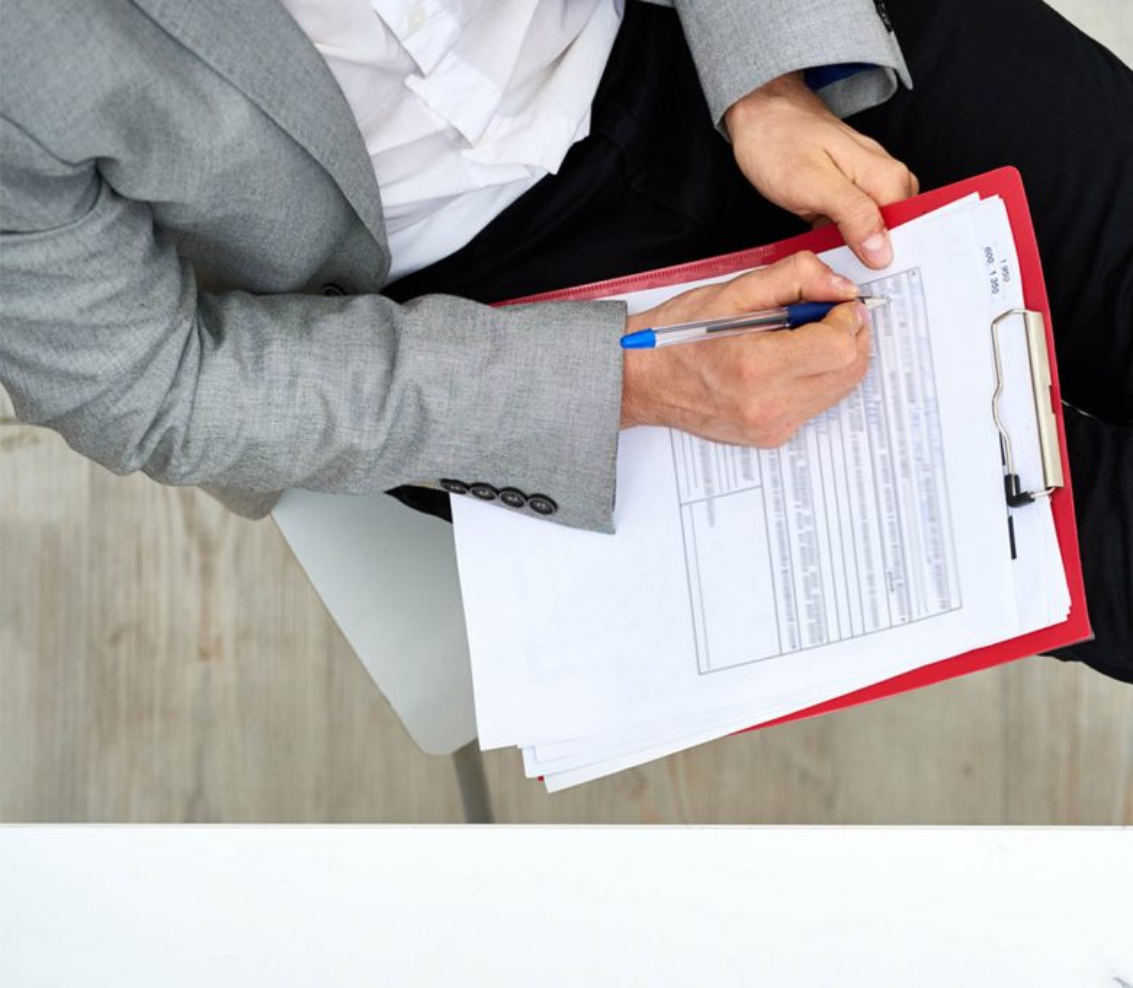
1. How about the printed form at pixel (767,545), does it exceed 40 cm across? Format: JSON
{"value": false}
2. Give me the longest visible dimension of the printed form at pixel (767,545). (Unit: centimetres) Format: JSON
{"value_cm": 34.5}
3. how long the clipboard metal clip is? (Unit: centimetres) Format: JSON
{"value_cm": 9.0}
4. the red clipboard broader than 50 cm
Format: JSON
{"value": false}
